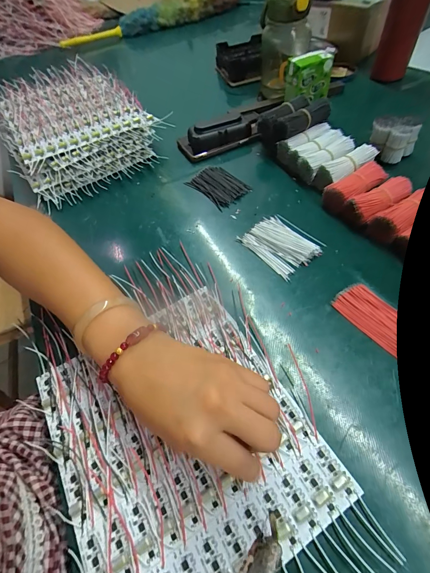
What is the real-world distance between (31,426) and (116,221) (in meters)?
0.283

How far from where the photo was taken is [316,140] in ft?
1.384

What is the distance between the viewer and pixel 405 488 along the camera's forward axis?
21.9 centimetres

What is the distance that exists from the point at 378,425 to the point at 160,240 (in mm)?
318

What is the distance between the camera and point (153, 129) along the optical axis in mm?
499

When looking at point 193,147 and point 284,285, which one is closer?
point 284,285

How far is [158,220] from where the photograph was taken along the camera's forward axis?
1.369ft

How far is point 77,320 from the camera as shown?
24.4 cm

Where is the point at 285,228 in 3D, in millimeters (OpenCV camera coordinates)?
(91, -76, 372)

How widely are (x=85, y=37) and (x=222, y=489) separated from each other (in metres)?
1.165

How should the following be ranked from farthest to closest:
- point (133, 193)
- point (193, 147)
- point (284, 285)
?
point (193, 147) > point (133, 193) > point (284, 285)

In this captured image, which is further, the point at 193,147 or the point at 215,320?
the point at 193,147

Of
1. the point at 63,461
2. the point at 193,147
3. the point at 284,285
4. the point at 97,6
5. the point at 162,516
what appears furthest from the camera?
the point at 97,6

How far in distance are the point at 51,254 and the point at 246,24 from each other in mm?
919

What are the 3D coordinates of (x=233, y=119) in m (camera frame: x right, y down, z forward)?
(0.032, -0.287, 0.491)

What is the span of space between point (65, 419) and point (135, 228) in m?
0.257

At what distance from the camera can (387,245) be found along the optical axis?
356 millimetres

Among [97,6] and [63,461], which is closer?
[63,461]

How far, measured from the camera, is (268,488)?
0.224m

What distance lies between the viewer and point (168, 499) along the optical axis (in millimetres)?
225

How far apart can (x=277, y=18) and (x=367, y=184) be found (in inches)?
13.13

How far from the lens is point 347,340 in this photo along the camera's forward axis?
0.287 meters

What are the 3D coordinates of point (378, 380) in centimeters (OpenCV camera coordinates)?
(15.0, 8.6, 26.3)
